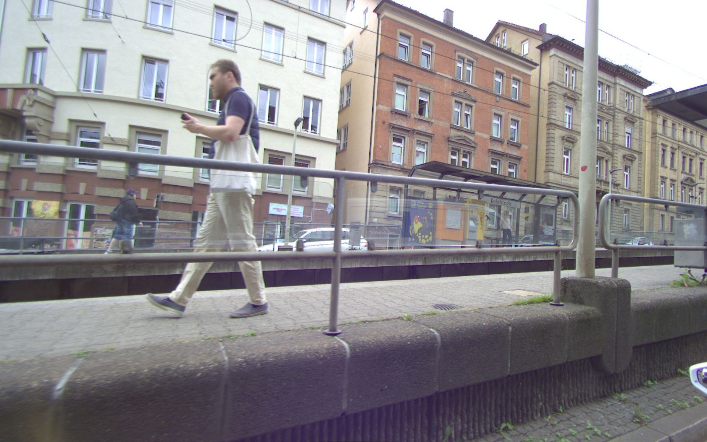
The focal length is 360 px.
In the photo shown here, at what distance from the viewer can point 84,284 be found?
332 inches

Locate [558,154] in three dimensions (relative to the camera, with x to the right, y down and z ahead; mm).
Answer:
(18048, -5922, 32276)

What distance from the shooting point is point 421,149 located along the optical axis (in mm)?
25675

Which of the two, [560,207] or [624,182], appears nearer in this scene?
[560,207]

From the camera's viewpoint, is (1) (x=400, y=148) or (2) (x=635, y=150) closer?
(1) (x=400, y=148)

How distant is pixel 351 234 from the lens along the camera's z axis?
12.5 m

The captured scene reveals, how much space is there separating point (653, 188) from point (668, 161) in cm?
512

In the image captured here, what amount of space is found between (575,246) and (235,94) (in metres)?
2.98

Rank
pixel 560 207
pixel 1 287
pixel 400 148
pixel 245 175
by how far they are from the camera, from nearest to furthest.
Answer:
pixel 245 175 < pixel 1 287 < pixel 400 148 < pixel 560 207

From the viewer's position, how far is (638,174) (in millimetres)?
40351

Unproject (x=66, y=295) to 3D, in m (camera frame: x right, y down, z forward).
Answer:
(-6.60, 1.58, 8.25)

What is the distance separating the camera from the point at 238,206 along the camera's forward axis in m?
2.43

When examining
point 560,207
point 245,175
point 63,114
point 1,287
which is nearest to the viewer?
point 245,175

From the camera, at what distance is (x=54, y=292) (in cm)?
816

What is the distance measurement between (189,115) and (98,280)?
8.19m

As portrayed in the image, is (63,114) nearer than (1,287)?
No

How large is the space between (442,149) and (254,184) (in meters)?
25.3

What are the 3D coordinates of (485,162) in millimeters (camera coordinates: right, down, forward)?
(10059, -4555, 28100)

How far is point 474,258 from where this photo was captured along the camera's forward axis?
1301 centimetres

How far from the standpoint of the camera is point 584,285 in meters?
2.93

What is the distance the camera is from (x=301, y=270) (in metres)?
10.8

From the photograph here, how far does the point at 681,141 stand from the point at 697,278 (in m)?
51.7

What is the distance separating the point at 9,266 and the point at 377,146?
19321 mm
